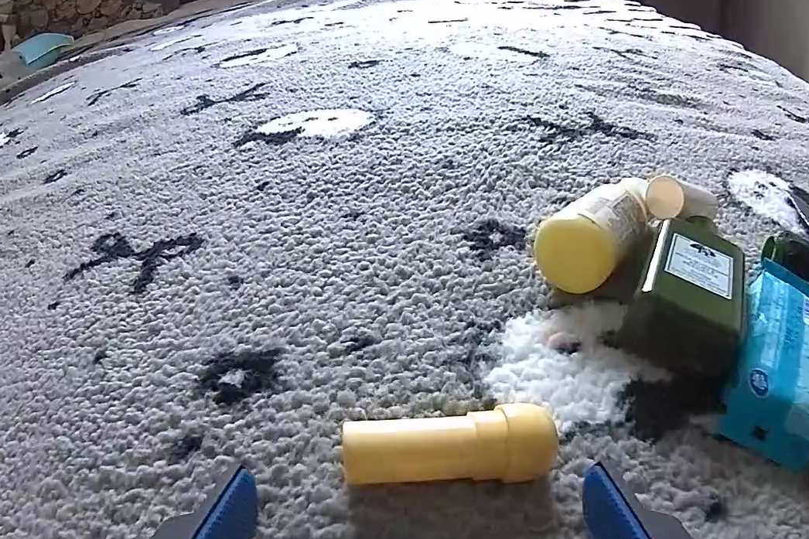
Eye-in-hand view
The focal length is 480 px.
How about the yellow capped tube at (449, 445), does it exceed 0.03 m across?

nope

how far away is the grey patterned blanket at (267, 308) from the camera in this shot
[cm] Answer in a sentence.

The grey patterned blanket at (267, 308) has a depth from the camera of 17.0 cm.

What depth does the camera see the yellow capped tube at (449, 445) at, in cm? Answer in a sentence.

From the viewpoint of this photo, the yellow capped tube at (449, 445) is 11.6 cm away.

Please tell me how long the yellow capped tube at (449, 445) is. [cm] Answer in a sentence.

Taking its longest dimension, the yellow capped tube at (449, 445) measures about 5.5 cm.

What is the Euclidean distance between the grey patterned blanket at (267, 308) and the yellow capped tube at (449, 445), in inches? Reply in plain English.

Straight-line distance, the grey patterned blanket at (267, 308) to the yellow capped tube at (449, 445): 3.6 in.

